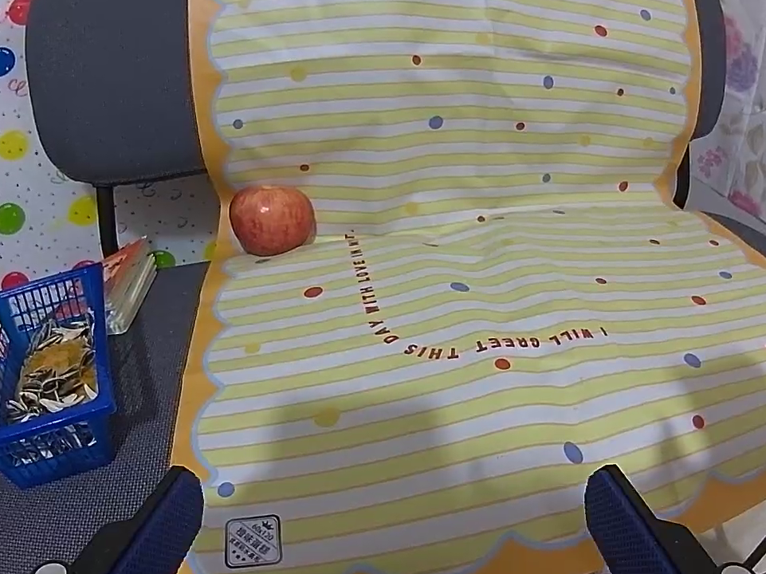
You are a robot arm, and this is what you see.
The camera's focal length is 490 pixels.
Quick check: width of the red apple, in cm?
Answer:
Roughly 7.9 centimeters
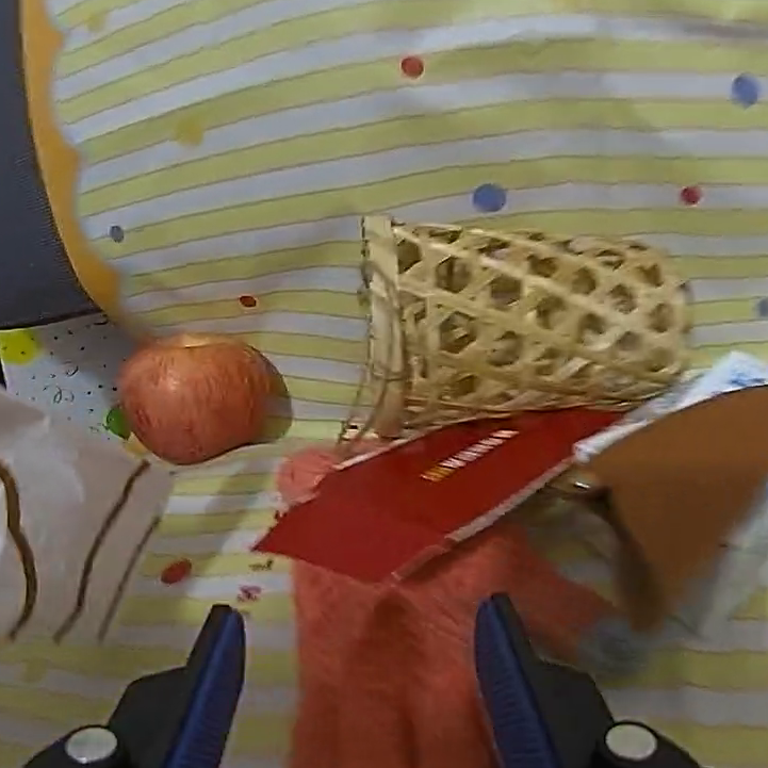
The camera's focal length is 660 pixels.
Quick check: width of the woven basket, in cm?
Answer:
Roughly 6.8 centimeters
